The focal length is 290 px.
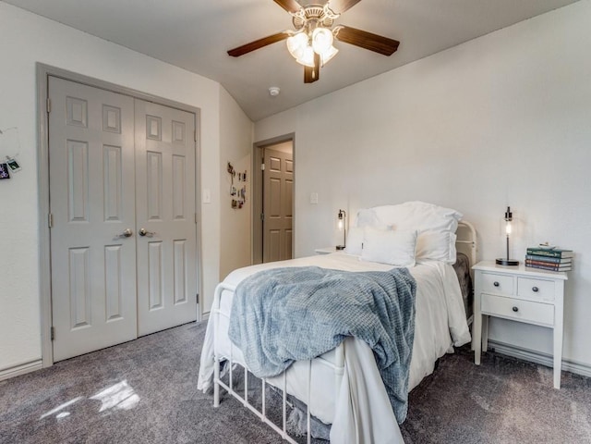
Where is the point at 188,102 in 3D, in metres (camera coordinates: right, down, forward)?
(-1.11, -1.24, 3.00)

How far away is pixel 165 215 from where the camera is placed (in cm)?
285

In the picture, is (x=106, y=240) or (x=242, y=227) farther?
(x=242, y=227)

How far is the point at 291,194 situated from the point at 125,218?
104 inches

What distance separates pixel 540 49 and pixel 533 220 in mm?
1278

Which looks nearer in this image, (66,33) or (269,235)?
(66,33)

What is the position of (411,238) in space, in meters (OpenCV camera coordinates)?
(0.87, 0.12, 2.16)

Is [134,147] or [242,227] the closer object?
[134,147]

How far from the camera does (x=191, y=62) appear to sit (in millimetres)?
2812

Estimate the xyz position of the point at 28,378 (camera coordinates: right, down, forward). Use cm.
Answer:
(-186, 109, 201)

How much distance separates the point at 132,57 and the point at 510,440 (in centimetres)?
377

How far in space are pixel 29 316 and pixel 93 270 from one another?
1.61 ft

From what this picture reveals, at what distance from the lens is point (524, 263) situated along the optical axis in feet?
7.27

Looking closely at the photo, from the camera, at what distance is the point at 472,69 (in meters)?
2.46

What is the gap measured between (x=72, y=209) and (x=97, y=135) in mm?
642

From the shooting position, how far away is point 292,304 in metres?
1.23

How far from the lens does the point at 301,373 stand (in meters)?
1.28

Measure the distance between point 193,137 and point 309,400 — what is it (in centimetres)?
271

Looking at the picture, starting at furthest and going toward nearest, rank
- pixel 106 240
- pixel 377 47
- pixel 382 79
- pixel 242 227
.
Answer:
1. pixel 242 227
2. pixel 382 79
3. pixel 106 240
4. pixel 377 47

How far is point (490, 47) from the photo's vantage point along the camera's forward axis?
236 cm

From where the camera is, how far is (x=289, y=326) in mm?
1231

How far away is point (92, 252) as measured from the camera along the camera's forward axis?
2408mm

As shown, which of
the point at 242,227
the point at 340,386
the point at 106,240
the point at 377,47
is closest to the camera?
the point at 340,386
